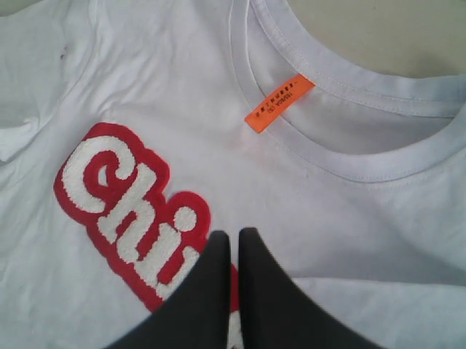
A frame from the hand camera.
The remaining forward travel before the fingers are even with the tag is 14 cm.
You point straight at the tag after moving 4 cm to the right and 3 cm up.
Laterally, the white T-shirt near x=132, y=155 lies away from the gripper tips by 8 cm to the left.
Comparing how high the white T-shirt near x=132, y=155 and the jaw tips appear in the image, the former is higher.
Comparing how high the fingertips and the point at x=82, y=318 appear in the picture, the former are higher.
